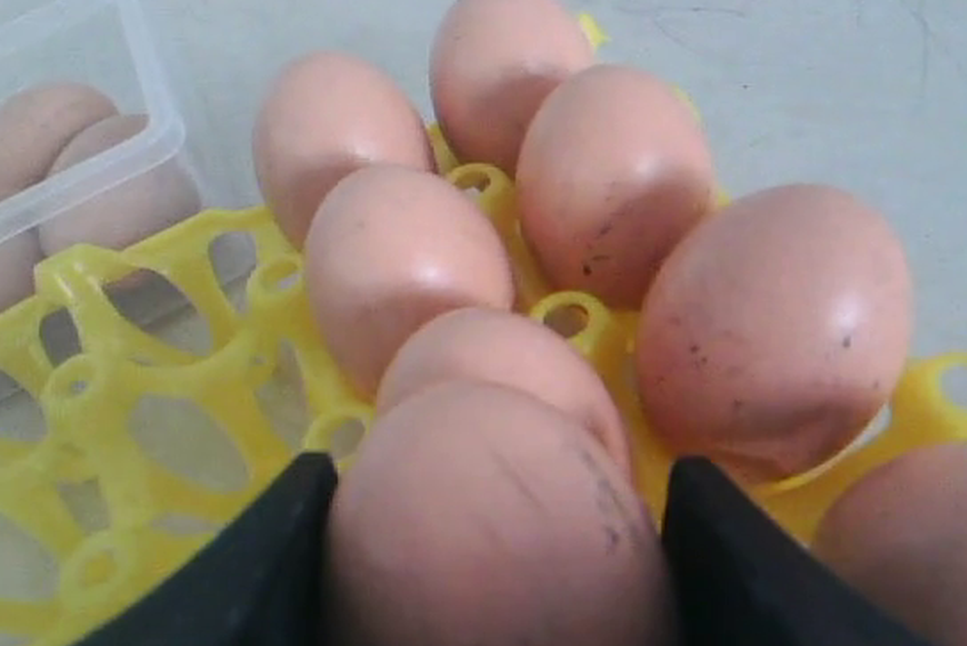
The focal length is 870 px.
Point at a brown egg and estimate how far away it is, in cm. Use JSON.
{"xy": [502, 597], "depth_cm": 8.9}
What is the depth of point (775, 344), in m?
0.132
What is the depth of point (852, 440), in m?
0.142
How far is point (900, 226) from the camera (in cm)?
22.0
